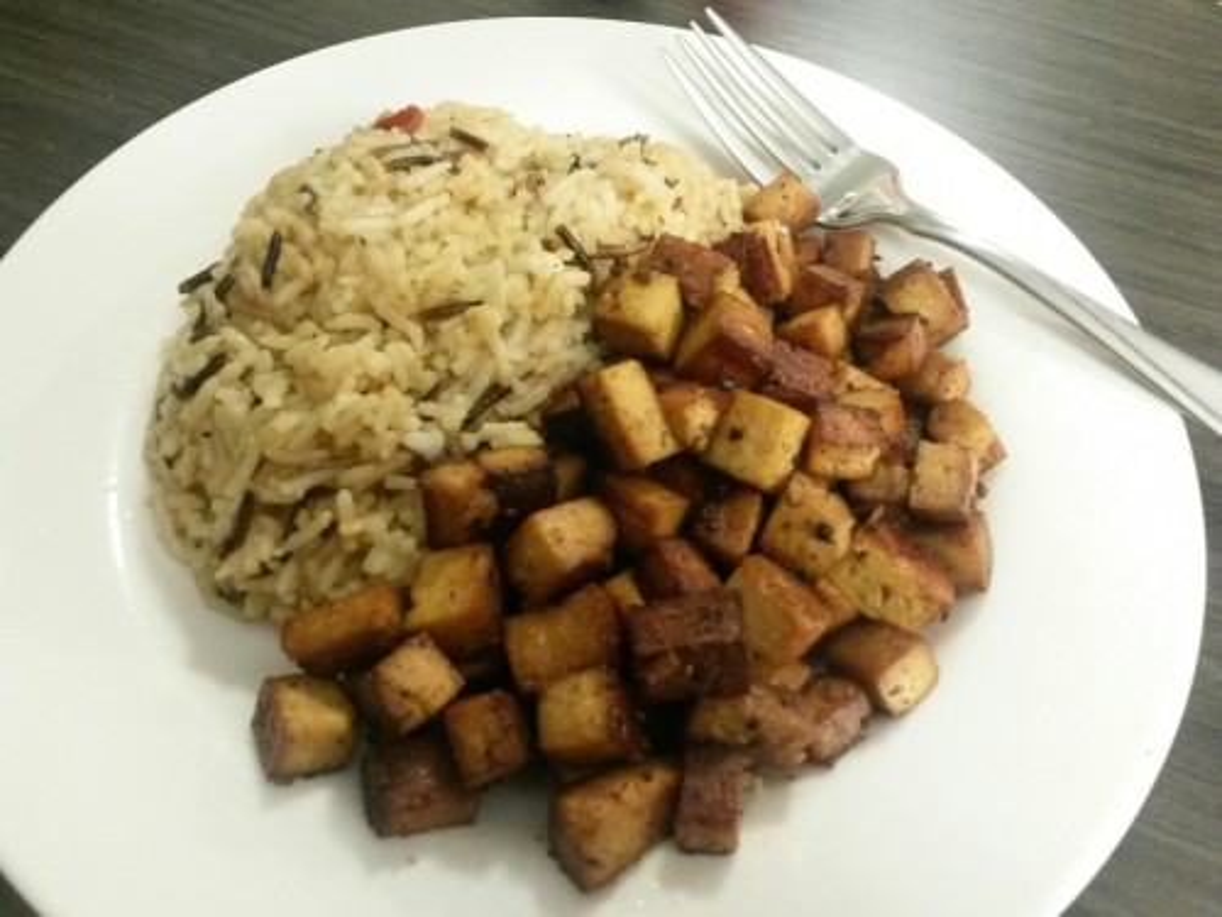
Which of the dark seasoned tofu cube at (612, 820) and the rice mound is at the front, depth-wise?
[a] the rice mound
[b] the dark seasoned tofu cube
[b]

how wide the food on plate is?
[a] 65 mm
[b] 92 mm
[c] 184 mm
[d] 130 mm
[c]

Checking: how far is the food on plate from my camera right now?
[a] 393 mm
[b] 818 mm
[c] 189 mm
[a]

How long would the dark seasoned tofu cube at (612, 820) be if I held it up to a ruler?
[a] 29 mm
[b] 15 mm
[a]

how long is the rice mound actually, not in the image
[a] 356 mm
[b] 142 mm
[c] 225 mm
[b]

